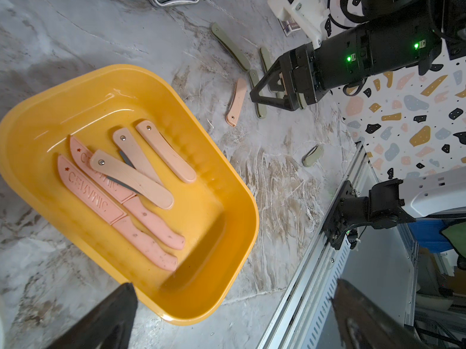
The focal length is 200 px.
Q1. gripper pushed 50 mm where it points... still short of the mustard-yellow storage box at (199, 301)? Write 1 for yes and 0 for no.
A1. 1

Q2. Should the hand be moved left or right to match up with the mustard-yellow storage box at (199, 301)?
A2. Left

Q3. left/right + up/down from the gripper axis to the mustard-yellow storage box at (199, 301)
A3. Left by 38 mm, then down by 122 mm

